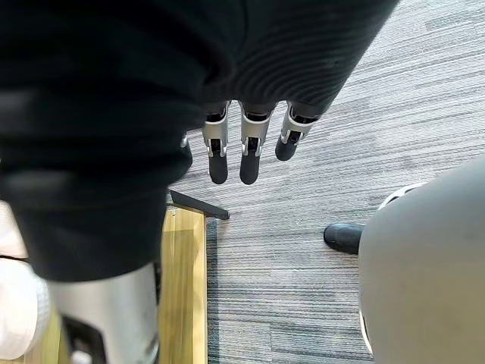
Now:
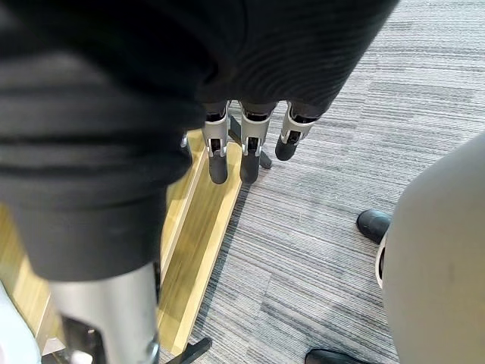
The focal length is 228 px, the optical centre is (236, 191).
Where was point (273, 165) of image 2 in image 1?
[231, 214]
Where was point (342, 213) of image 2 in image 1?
[309, 236]
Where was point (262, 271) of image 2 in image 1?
[260, 324]
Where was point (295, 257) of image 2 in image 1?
[284, 296]
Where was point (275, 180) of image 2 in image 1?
[238, 227]
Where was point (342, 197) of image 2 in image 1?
[303, 221]
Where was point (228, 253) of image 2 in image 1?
[219, 319]
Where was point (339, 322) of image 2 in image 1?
[353, 347]
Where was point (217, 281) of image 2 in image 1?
[218, 356]
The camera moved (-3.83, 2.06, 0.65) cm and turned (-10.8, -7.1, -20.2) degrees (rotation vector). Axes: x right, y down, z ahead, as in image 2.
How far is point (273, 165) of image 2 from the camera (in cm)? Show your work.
Same point in image 1: (231, 214)
Lens distortion: small
Without the rotation = (231, 214) rotated by (10.8, 7.1, 20.2) degrees = (259, 174)
Parallax in x = 259 − 273 = -14 px
Pixels from centre = 259 − 236 = 23 px
Depth = (focal length × move right − pixels from centre × move ahead) / parallax = (228 × (-3.83) − 23 × 0.65) / (-14) = (-873.24 − 14.95) / (-14) = -888.19 / (-14) = 63.4 cm
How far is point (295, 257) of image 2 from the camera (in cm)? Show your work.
Same point in image 1: (284, 296)
Lens distortion: small
Without the rotation = (284, 296) rotated by (10.8, 7.1, 20.2) degrees = (279, 264)
Parallax in x = 279 − 295 = -16 px
Pixels from centre = 279 − 236 = 43 px
Depth = (focal length × move right − pixels from centre × move ahead) / parallax = (228 × (-3.83) − 43 × 0.65) / (-16) = (-873.24 − 27.95) / (-16) = -901.19 / (-16) = 56.3 cm
